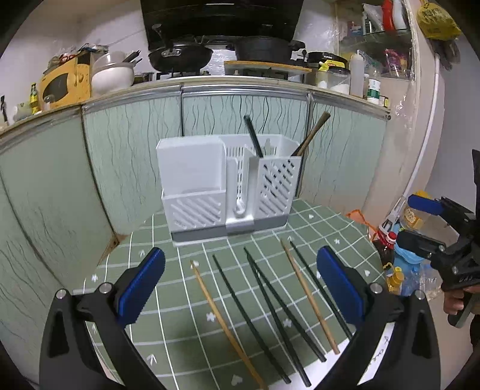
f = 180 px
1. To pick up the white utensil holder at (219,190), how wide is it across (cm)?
24.0 centimeters.
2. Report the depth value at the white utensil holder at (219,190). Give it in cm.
30.5 centimeters.
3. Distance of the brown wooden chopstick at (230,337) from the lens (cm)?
19.2 centimeters.
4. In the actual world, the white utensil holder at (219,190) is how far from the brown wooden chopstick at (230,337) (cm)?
22.8 centimeters.
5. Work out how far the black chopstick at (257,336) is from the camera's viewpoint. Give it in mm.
193 millimeters.
